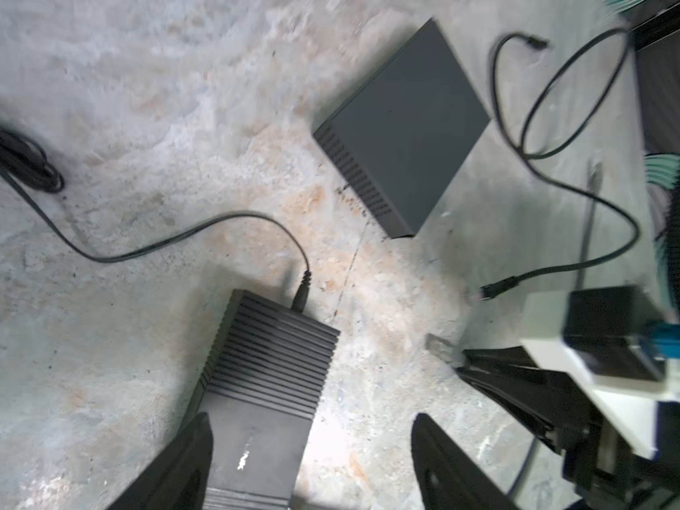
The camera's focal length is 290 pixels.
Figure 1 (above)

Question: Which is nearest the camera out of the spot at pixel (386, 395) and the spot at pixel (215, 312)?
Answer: The spot at pixel (215, 312).

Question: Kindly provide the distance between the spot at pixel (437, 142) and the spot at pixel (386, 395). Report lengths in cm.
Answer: About 19.6 centimetres.

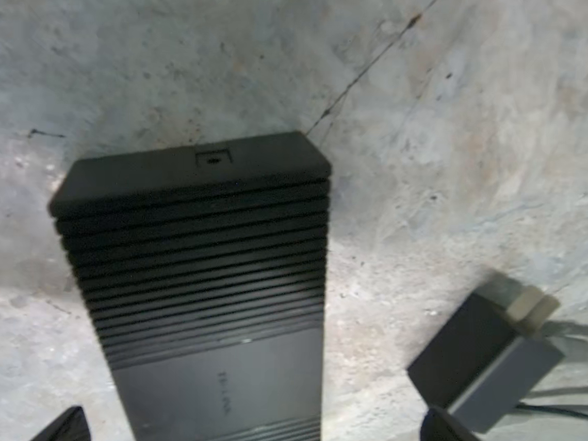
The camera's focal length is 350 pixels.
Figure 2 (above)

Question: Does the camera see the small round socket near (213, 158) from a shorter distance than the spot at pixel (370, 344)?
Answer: Yes.

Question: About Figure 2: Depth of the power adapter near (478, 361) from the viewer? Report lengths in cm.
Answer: About 15.0 centimetres.

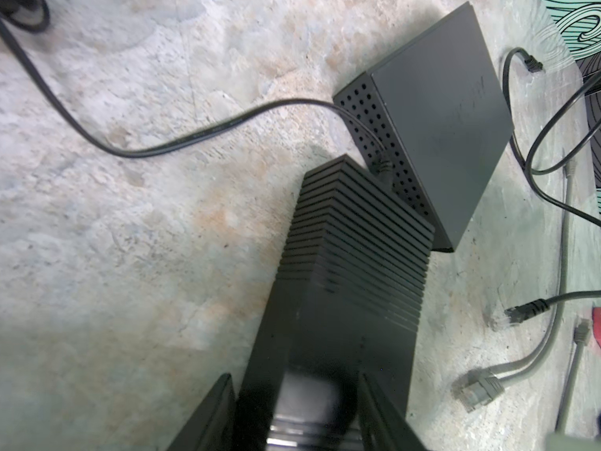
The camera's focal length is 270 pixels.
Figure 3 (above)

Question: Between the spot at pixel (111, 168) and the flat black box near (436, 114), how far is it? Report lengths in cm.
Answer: About 16.3 centimetres.

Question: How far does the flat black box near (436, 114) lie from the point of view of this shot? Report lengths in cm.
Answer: About 15.8 centimetres.

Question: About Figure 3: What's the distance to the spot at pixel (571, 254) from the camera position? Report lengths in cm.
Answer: About 38.1 centimetres.

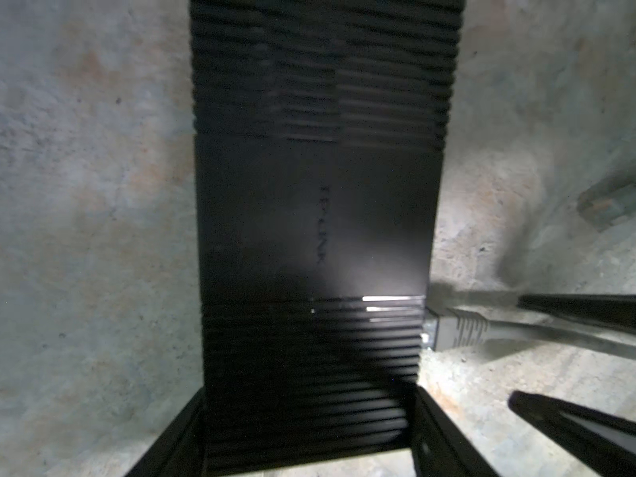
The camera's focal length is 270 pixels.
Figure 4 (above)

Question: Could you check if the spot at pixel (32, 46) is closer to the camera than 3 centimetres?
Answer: No.

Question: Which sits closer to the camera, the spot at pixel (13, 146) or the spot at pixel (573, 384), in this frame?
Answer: The spot at pixel (13, 146).

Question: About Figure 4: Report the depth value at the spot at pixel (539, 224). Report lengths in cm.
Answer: About 11.9 centimetres.

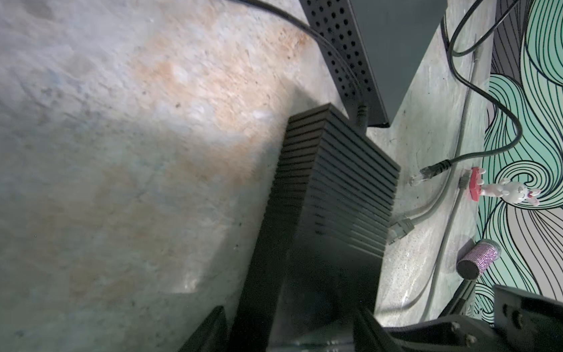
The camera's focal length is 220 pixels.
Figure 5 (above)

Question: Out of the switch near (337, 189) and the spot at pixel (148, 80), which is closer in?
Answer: The spot at pixel (148, 80).

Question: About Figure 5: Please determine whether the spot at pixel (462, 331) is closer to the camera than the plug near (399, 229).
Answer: Yes.

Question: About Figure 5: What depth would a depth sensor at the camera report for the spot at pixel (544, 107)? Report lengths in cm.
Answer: About 53.3 centimetres.

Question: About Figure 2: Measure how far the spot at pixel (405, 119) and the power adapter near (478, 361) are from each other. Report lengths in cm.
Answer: About 9.8 centimetres.

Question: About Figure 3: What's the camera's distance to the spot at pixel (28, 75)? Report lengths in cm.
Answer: About 7.6 centimetres.

